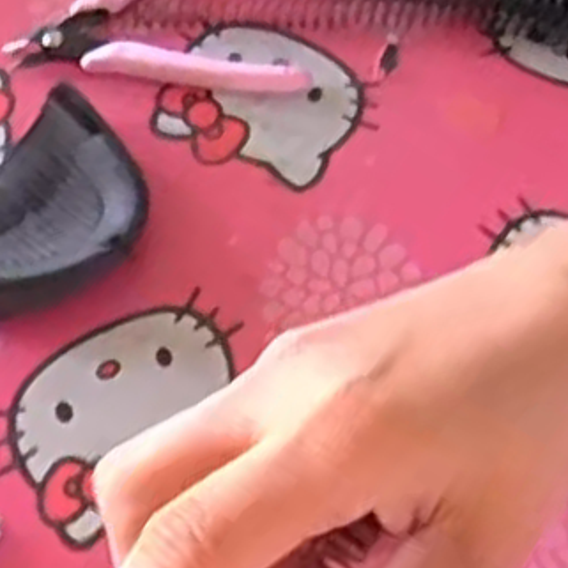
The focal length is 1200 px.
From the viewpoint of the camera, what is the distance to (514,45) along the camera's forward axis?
20.38 inches

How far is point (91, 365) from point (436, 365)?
0.23 meters

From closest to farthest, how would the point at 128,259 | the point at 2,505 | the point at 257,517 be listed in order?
1. the point at 257,517
2. the point at 2,505
3. the point at 128,259

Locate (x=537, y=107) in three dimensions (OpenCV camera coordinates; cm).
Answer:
(10.9, -7.6, 50.8)

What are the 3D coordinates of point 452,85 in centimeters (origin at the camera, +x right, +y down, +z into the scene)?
(7.2, -8.5, 50.6)

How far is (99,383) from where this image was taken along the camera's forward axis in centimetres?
43.8

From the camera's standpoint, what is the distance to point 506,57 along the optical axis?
0.52 metres

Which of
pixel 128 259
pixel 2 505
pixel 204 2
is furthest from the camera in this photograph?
pixel 204 2

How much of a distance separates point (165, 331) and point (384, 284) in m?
0.09

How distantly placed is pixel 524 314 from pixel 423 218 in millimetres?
231

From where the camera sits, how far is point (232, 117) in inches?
19.42

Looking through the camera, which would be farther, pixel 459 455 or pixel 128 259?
pixel 128 259

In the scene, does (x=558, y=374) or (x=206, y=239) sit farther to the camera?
(x=206, y=239)

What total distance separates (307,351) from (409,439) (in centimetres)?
2.9

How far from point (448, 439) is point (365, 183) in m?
0.26

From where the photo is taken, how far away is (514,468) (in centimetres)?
23.9

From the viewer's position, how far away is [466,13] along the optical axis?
0.52m

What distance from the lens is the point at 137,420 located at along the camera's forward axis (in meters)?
0.43

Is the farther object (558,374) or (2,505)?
(2,505)

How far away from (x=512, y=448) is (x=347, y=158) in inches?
10.37

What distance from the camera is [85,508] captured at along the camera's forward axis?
16.34 inches

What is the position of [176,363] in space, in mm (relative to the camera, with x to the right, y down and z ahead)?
(-39, 29, 443)

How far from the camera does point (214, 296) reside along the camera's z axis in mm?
456
